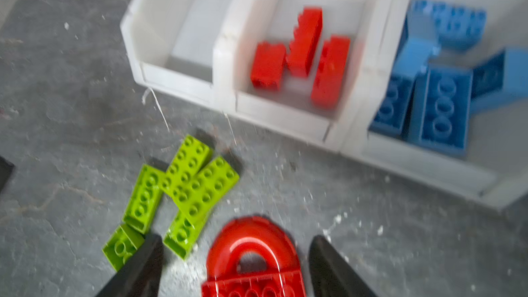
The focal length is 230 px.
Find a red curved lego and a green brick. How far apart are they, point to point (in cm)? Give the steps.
Red curved lego: at (261, 294), depth ≈ 20.6 cm
Green brick: at (127, 239), depth ≈ 24.7 cm
Difference across the image ≈ 14.5 cm
Depth difference = 24.7 - 20.6 = 4.1 cm
Straight-line distance = √(difference across the image² + depth difference²) = √(14.5² + 4.1²) = 15.1 cm
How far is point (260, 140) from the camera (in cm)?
25.5
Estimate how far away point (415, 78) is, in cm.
20.4
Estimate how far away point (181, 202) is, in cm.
21.7
